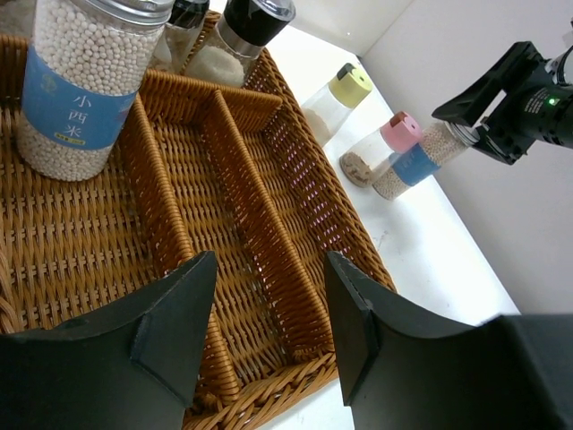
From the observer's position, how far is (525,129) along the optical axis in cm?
38.2

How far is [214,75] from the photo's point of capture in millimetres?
357

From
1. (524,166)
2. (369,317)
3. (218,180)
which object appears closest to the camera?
(369,317)

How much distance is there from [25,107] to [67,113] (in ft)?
0.110

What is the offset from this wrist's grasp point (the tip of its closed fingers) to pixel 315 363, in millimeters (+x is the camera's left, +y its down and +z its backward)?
(-29, 80, -86)

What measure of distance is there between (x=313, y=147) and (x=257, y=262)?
14.6 cm

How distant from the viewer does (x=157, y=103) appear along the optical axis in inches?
12.32

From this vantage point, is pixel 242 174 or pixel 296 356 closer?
pixel 296 356

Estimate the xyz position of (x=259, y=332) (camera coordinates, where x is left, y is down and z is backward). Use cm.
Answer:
(1.7, 9.0, -27.9)

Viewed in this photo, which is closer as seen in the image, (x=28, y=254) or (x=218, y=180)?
(x=28, y=254)

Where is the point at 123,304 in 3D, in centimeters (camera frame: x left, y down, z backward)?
(4.0, 2.1, -8.9)

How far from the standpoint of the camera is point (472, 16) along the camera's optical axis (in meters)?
0.699

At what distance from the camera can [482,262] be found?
2.101 feet

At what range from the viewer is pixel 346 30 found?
30.94 inches

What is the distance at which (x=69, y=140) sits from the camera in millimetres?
218

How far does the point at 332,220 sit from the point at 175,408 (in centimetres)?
27.7

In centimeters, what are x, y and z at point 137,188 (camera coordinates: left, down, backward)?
(11.0, -2.4, -26.9)

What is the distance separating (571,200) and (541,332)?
75.1 centimetres

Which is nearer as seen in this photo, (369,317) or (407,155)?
(369,317)

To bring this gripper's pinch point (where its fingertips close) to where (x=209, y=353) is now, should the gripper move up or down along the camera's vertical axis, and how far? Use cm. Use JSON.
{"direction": "down", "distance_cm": 6.2}

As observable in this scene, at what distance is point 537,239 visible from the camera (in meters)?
0.643

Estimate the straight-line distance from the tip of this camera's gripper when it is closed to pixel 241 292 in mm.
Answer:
148

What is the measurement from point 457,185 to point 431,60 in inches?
11.19

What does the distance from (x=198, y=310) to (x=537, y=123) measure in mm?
408

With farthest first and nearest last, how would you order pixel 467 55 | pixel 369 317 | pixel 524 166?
pixel 467 55 > pixel 524 166 > pixel 369 317

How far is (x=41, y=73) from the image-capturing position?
0.617 ft

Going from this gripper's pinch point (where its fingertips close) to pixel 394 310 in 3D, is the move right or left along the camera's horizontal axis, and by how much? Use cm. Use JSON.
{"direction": "right", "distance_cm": 3.2}
